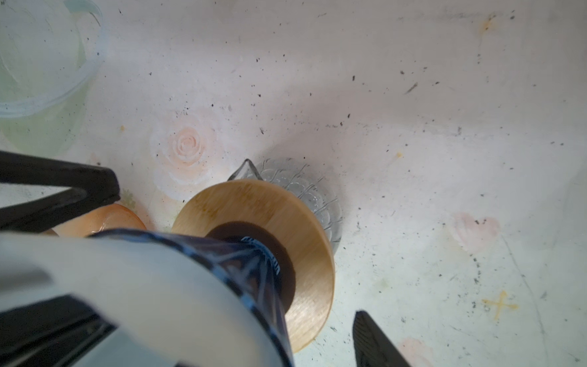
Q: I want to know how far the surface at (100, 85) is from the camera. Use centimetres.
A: approx. 26.2 cm
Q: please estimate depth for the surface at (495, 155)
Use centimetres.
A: approx. 18.1 cm
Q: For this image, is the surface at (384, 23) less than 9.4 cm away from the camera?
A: no
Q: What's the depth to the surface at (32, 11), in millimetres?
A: approx. 272 mm
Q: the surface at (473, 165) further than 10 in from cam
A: no
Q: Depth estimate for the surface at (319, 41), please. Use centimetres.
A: approx. 20.2 cm
